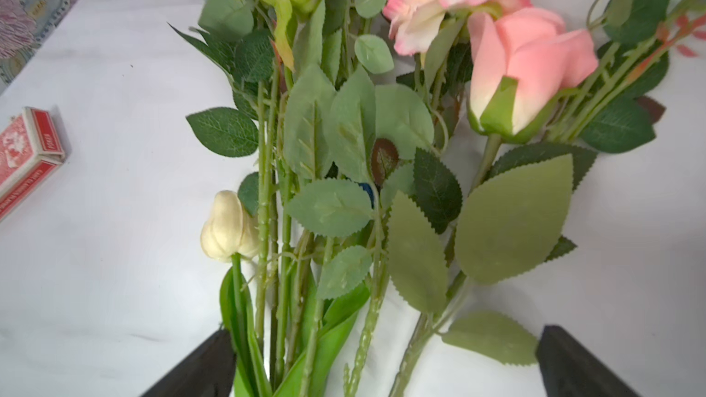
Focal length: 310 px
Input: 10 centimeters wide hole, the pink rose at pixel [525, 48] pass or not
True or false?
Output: true
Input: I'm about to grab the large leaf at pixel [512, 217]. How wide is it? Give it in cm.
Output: ~5.6 centimeters
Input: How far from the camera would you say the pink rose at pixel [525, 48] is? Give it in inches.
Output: ~5.6 inches
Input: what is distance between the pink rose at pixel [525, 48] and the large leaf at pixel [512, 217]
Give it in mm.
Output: ~74 millimeters
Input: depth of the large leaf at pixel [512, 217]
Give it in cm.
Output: ~15.0 centimeters
